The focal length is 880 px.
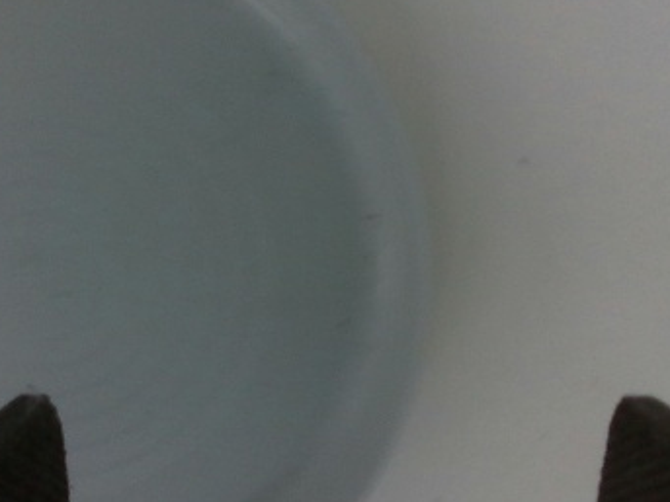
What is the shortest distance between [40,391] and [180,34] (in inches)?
3.80

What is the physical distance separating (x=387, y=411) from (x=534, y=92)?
85 mm

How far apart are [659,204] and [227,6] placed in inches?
4.48

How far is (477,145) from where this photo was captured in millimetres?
212

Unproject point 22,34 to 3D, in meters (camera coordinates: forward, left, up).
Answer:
(0.209, 0.075, 0.052)

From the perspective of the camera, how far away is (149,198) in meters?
0.215

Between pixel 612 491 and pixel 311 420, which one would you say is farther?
pixel 311 420

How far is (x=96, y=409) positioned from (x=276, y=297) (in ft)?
0.179

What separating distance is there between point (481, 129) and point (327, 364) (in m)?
0.068

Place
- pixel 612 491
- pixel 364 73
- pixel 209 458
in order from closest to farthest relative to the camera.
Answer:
pixel 612 491 → pixel 364 73 → pixel 209 458

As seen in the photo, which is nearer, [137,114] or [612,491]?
[612,491]

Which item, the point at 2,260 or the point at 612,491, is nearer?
the point at 612,491

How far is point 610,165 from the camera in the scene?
0.216 meters

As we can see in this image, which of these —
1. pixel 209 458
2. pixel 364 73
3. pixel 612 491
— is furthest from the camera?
pixel 209 458

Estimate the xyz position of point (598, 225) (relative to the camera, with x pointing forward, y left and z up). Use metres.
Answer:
(0.219, -0.064, 0.006)

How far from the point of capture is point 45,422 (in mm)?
109

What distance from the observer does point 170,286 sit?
8.59 inches

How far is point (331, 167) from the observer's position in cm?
21.2

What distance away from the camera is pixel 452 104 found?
0.210 m

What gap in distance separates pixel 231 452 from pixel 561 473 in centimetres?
8.4

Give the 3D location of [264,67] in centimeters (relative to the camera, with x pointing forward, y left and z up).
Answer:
(20.9, 1.7, 4.4)

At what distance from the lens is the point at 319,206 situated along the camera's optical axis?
214 mm

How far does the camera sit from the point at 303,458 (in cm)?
22.4
